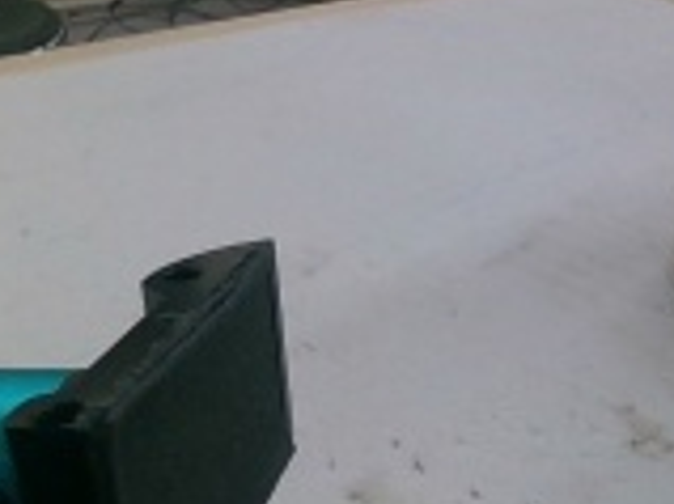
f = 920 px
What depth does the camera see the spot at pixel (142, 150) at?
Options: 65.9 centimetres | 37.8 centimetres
37.8 centimetres
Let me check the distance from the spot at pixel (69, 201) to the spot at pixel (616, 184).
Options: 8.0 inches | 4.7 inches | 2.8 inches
8.0 inches
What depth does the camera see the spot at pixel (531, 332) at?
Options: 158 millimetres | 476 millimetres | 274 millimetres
274 millimetres
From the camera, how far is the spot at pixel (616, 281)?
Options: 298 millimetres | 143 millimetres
298 millimetres
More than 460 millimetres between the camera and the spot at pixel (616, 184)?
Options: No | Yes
No
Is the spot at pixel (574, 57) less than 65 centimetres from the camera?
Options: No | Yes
Yes
